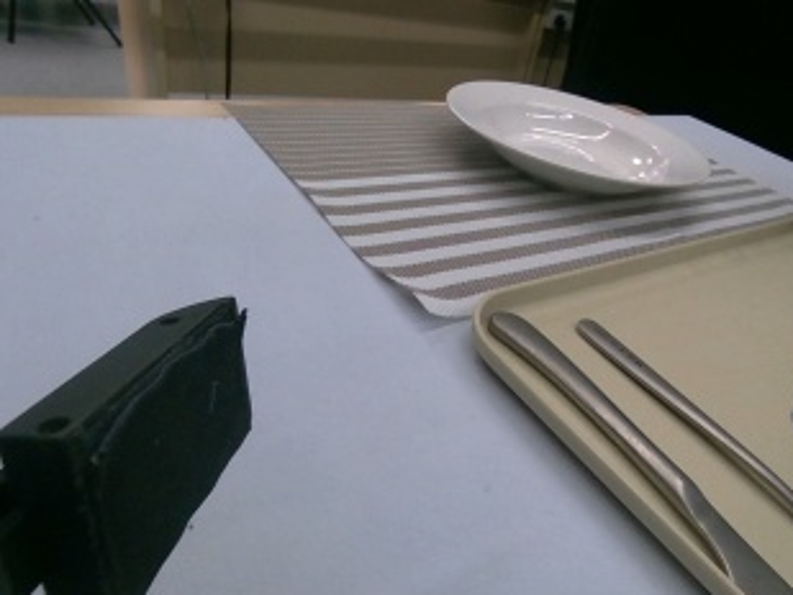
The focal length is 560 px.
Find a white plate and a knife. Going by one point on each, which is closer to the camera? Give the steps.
White plate: pixel (591, 147), depth ≈ 49.7 cm
Knife: pixel (735, 557), depth ≈ 17.1 cm
Compare the depths: 17.1 < 49.7
Answer: knife
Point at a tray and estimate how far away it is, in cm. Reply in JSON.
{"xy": [704, 301], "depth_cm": 31.8}
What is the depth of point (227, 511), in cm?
15.9
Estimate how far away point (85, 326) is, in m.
0.21
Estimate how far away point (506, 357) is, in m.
0.23
